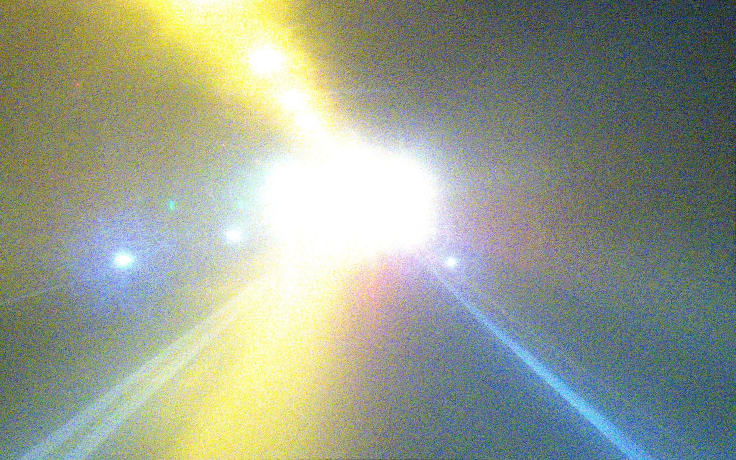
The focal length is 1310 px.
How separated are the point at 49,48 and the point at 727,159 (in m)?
17.1

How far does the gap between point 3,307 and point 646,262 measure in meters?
9.20

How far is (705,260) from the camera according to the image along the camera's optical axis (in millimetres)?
13099

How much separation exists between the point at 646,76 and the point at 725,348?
494cm

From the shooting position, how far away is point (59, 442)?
8.32 metres

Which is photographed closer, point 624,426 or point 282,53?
point 624,426

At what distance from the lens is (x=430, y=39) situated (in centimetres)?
2884

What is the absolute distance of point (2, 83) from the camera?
961 inches

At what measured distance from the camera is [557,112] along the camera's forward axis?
23.4 metres

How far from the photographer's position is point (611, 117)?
1831 centimetres

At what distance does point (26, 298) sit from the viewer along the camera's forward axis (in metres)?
20.8

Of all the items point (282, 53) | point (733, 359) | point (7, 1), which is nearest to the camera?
point (733, 359)

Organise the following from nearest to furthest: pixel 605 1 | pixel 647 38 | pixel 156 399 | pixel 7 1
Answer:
pixel 156 399, pixel 647 38, pixel 605 1, pixel 7 1

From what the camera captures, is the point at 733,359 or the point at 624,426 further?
the point at 733,359

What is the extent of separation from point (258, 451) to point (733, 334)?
5.59 meters

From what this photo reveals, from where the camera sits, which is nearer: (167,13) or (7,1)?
(7,1)

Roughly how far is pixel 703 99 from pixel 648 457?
629cm

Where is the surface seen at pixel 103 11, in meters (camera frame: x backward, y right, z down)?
(-23.42, -4.68, -3.79)

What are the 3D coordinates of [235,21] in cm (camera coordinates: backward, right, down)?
(-2527, -250, -389)

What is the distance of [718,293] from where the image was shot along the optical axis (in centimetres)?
1254

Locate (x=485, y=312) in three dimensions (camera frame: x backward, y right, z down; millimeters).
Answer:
(-18441, 1691, 1216)

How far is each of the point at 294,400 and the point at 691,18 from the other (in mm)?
6225

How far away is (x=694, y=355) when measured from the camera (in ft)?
38.9
